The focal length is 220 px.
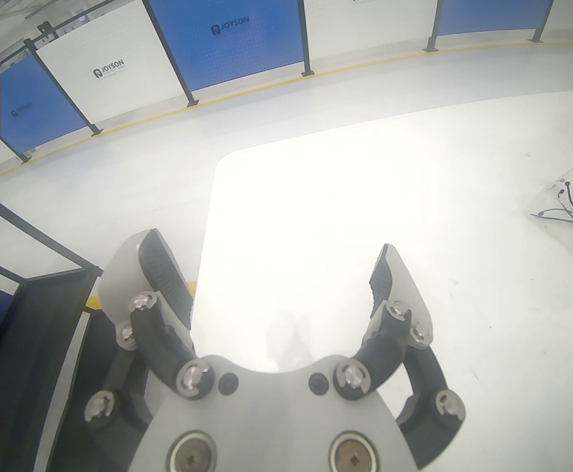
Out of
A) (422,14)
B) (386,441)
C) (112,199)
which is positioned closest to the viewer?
(386,441)

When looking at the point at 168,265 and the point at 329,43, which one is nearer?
the point at 168,265

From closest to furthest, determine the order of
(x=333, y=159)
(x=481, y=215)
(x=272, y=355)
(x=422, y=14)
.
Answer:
(x=272, y=355) < (x=481, y=215) < (x=333, y=159) < (x=422, y=14)

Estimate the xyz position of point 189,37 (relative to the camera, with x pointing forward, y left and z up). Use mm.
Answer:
(2162, 954, 2130)

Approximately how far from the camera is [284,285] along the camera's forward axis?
0.865 ft

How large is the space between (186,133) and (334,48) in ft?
6.428

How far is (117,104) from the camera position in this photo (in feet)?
8.658

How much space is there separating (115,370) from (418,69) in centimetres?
306.7

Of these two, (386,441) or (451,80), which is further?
(451,80)

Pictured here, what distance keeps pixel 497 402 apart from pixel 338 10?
10.455ft

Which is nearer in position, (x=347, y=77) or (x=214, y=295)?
(x=214, y=295)

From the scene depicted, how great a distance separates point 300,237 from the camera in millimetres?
301

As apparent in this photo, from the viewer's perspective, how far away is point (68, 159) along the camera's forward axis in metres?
2.589

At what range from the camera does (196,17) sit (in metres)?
2.027

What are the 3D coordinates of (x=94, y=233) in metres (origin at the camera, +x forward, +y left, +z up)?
(1.567, 1.399, 0.015)

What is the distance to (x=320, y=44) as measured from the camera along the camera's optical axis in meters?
2.333

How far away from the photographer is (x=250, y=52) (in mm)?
2333

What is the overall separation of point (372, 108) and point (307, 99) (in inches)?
26.85

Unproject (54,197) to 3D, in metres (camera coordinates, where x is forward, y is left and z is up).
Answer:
(2.072, 2.323, 0.401)

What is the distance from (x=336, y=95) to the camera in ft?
6.762

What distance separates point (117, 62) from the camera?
2271mm

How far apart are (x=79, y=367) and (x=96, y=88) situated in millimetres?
3196

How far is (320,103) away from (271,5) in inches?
45.11
